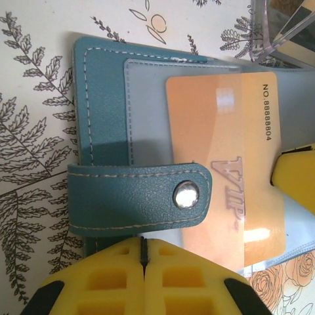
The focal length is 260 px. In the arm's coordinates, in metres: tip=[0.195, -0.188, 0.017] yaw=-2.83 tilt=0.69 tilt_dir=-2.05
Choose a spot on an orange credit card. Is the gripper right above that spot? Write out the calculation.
Orange credit card: at (215, 131)
Where the gripper would land: (135, 247)
Offset right in the picture ≈ 0.031 m
Offset up in the picture ≈ 0.045 m
Picture right, in the arm's axes = (cos(yaw), sin(yaw)) = (cos(-2.83), sin(-2.83)) = (-0.952, -0.307)
Picture up, in the arm's axes = (-sin(yaw), cos(yaw)) = (0.307, -0.952)
Move = offset right * picture right + offset up * picture up = 0.031 * (-0.952, -0.307) + 0.045 * (0.307, -0.952) = (-0.016, -0.052) m
Goal = tip + move = (0.195, -0.188) + (-0.016, -0.052) = (0.179, -0.240) m
Length of the move = sqrt((-0.016)^2 + (-0.052)^2) = 0.054 m
Lined up (within 0.02 m)? 0.054 >= 0.02, so no
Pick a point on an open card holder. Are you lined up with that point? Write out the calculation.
Open card holder: at (100, 98)
Where the gripper would land: (135, 247)
Offset right in the picture ≈ -0.016 m
Offset up in the picture ≈ 0.054 m
Picture right, in the arm's axes = (cos(yaw), sin(yaw)) = (cos(-2.83), sin(-2.83)) = (-0.952, -0.307)
Picture up, in the arm's axes = (-sin(yaw), cos(yaw)) = (0.307, -0.952)
Move = offset right * picture right + offset up * picture up = -0.016 * (-0.952, -0.307) + 0.054 * (0.307, -0.952) = (0.032, -0.046) m
Goal = tip + move = (0.195, -0.188) + (0.032, -0.046) = (0.227, -0.234) m
Length of the move = sqrt(0.032^2 + (-0.046)^2) = 0.056 m
Lined up (within 0.02 m)? 0.056 >= 0.02, so no
